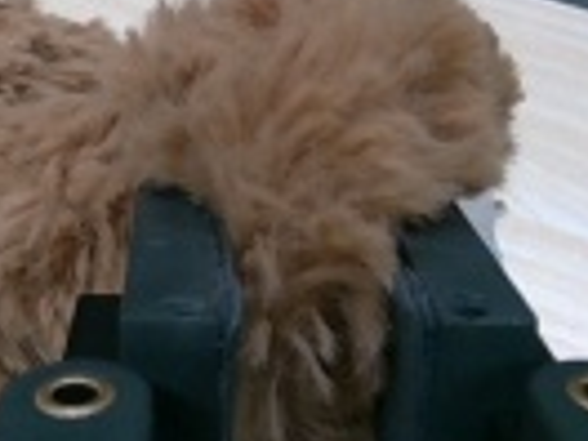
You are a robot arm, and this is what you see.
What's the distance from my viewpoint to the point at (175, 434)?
0.080 m
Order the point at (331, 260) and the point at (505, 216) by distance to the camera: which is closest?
the point at (331, 260)
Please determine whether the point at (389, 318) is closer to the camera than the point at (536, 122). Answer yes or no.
yes
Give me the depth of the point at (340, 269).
0.091 m
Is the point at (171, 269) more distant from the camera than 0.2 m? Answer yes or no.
no
